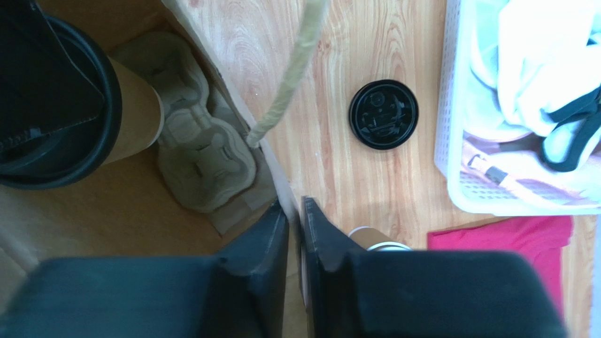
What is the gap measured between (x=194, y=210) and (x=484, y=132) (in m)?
0.392

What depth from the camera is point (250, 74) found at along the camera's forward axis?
400 millimetres

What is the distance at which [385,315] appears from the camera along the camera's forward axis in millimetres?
31

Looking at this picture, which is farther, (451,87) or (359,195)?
(359,195)

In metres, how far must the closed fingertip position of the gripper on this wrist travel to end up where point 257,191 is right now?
0.280

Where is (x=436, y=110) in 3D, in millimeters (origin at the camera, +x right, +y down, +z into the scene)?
(202, -82, 434)

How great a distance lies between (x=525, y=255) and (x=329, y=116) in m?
0.374

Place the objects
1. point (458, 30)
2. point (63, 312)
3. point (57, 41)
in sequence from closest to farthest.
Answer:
point (63, 312), point (57, 41), point (458, 30)

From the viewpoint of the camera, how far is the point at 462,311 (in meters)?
0.030

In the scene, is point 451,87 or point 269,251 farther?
point 451,87

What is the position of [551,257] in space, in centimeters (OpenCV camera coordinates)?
(40.5, 14.2, 47.6)

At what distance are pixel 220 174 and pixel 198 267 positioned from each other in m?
0.388

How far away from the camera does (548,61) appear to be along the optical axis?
34.4cm

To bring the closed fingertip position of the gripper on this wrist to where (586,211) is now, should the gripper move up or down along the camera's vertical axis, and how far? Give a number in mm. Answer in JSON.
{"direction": "down", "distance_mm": 35}

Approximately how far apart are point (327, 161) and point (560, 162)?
0.977ft

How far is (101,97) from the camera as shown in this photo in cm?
14.4

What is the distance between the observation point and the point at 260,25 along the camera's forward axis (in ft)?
1.285

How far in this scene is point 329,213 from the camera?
1.453 ft

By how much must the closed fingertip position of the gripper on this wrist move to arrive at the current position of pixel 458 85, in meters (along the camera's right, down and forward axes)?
(0.175, -0.106, 0.175)

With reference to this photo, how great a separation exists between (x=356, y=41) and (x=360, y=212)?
0.241 m

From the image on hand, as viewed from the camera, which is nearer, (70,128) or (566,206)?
(70,128)

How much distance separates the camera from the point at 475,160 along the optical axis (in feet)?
1.267

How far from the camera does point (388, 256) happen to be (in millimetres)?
34

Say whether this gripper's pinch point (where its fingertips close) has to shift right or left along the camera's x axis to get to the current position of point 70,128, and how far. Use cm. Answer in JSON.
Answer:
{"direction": "left", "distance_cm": 10.2}

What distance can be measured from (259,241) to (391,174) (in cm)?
38.4

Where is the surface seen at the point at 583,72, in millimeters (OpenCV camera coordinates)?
(323, -108, 338)

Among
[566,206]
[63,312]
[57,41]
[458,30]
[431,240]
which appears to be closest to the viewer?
[63,312]
